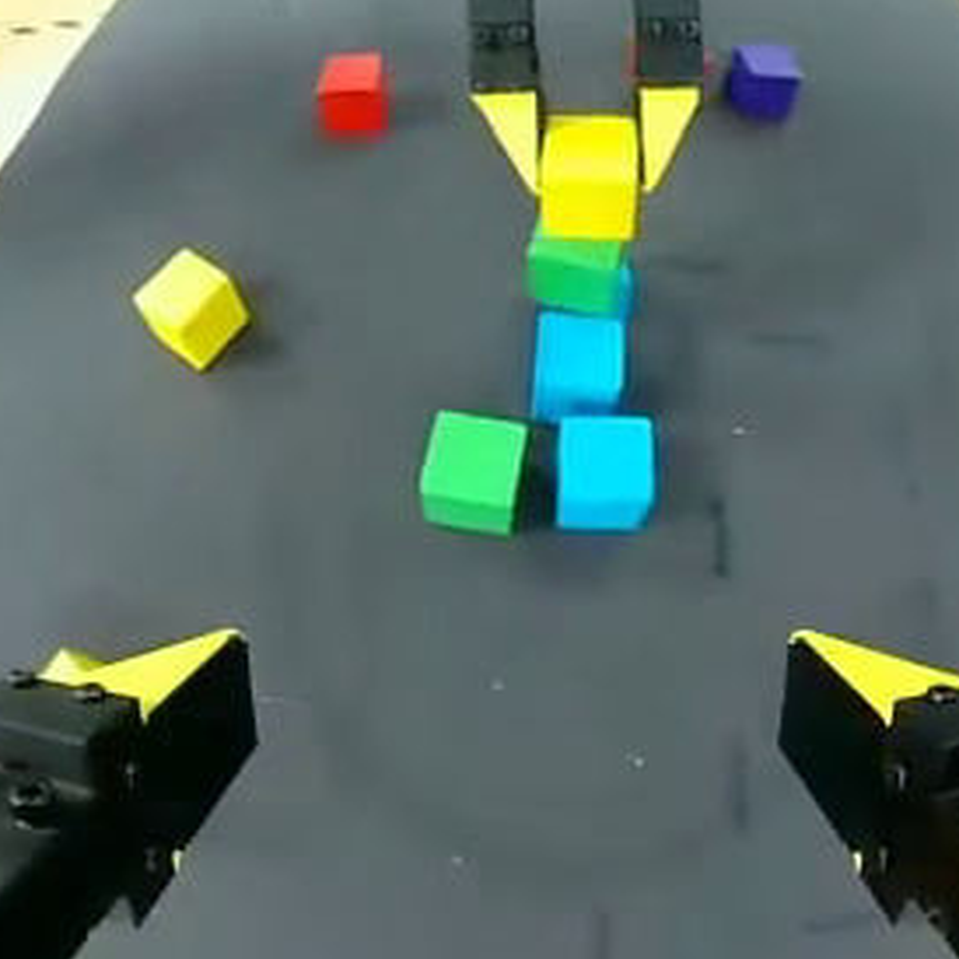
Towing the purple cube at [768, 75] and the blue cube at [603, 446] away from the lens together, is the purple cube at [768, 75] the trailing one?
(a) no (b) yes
(a) no
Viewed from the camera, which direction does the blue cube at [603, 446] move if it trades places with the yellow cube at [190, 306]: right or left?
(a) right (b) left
(b) left
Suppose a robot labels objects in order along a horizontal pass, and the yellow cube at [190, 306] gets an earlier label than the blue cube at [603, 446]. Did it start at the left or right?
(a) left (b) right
(a) left
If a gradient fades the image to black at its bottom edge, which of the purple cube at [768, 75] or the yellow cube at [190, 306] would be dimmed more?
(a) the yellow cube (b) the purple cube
(a) the yellow cube
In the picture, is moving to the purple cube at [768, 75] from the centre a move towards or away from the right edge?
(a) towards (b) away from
(a) towards
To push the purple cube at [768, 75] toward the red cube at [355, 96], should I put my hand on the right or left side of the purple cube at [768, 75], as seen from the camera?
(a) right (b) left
(a) right
